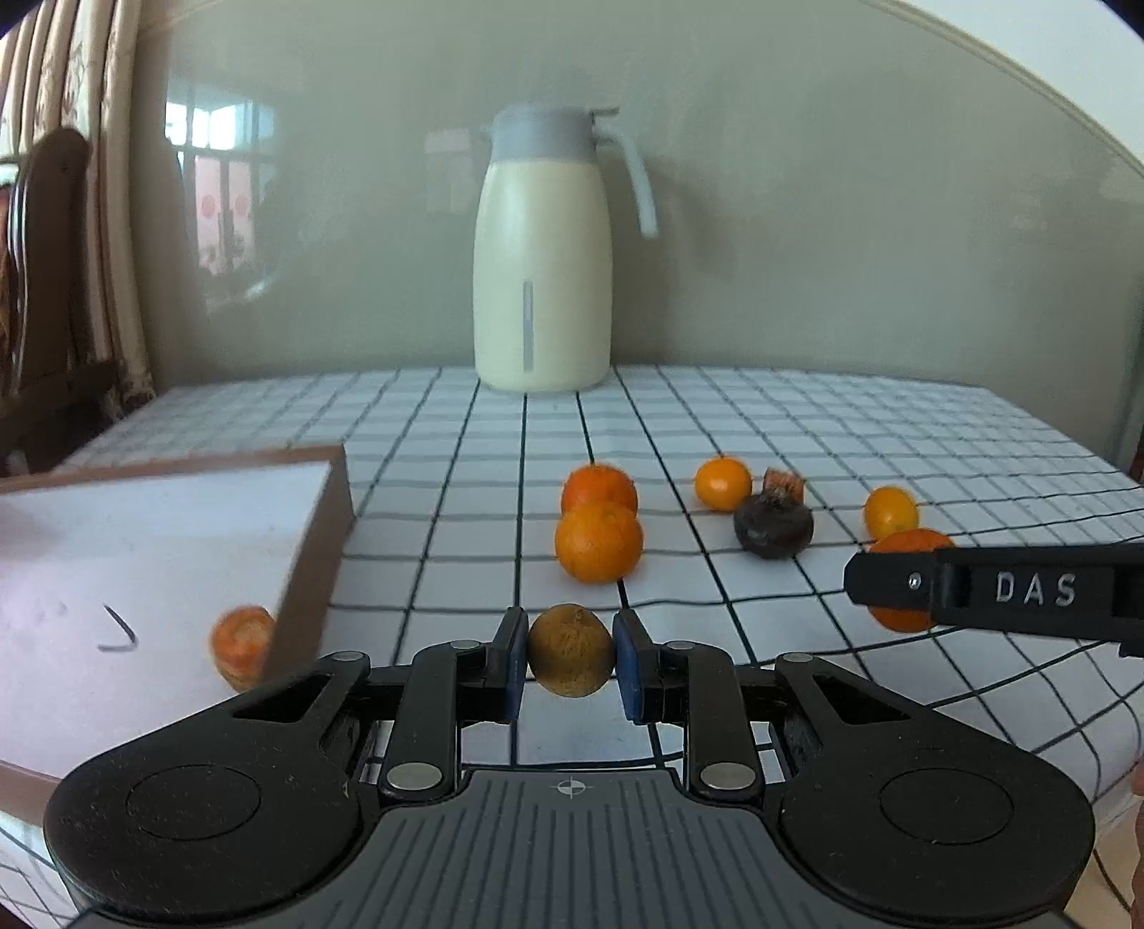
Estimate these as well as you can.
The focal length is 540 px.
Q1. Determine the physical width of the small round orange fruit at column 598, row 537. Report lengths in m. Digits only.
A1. 0.039

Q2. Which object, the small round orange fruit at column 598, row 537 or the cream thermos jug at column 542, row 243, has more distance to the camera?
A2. cream thermos jug

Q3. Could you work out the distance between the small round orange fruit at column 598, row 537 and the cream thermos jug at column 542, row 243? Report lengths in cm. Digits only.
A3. 30.1

